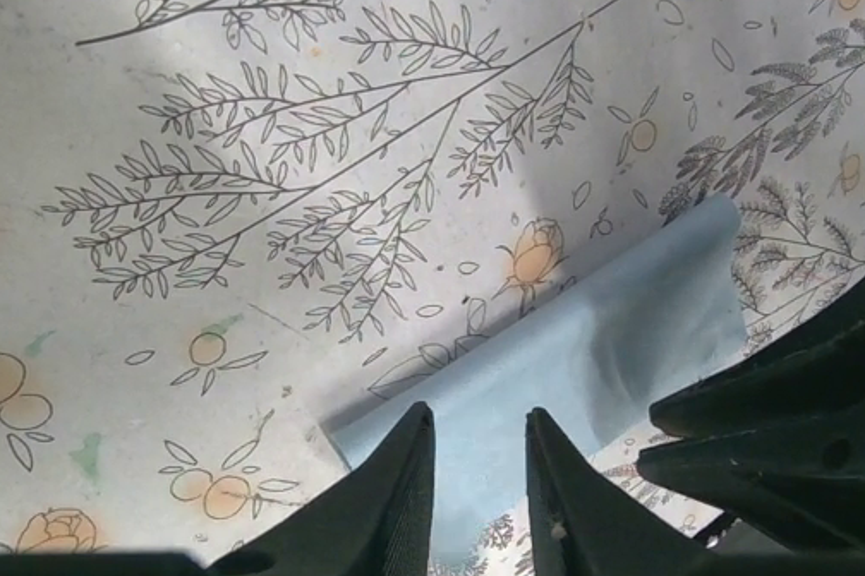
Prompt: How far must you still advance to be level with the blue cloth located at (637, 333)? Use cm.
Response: 6.7

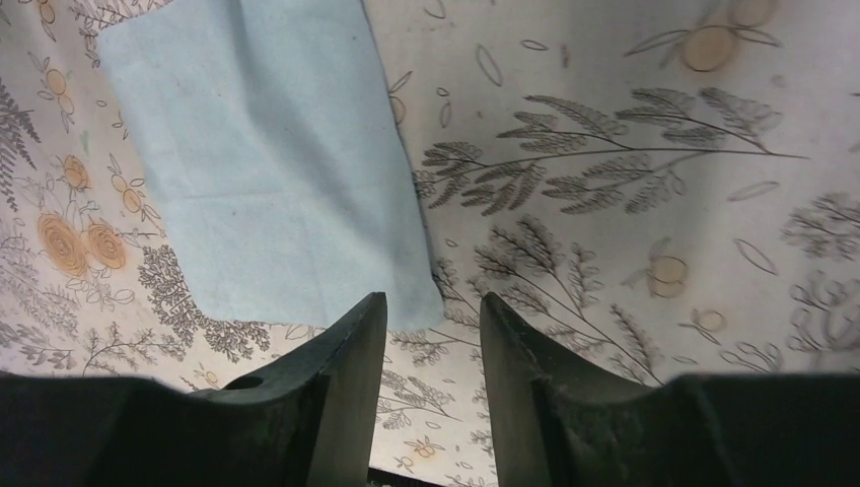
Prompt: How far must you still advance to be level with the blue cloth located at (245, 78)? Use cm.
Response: 6.9

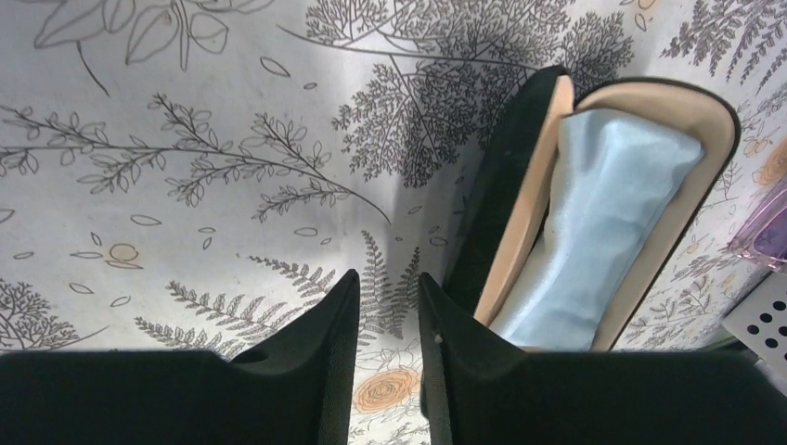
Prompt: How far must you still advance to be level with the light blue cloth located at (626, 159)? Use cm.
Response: 2.8

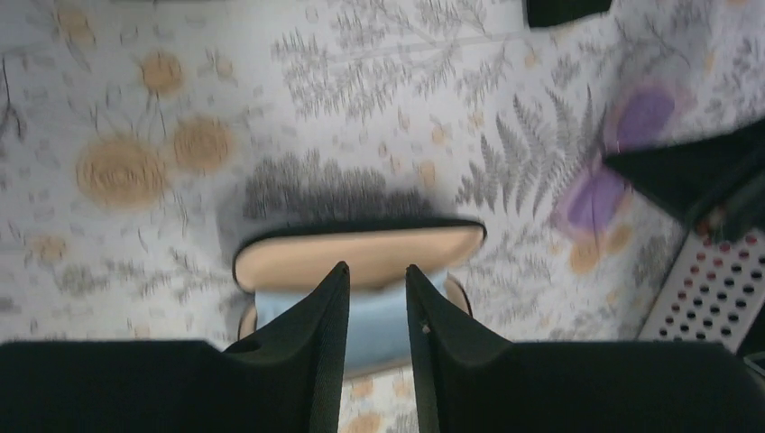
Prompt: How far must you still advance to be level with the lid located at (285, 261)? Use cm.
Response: 4.4

